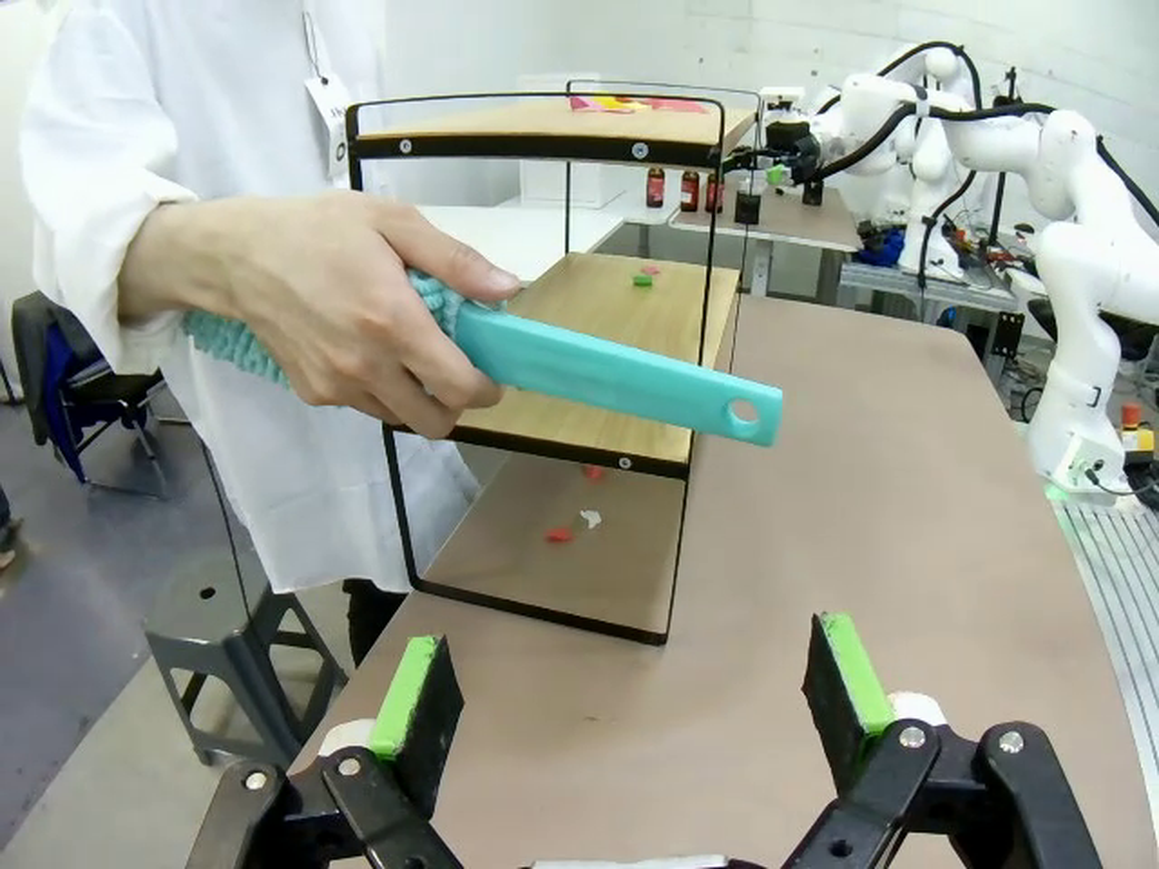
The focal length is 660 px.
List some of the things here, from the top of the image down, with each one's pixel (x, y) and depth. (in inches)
- red bottle: [656, 178], 83.8 in
- red bottle: [690, 180], 82.9 in
- white box: [594, 185], 82.5 in
- dark blue chair: [73, 395], 68.7 in
- gray plastic stool: [200, 627], 40.8 in

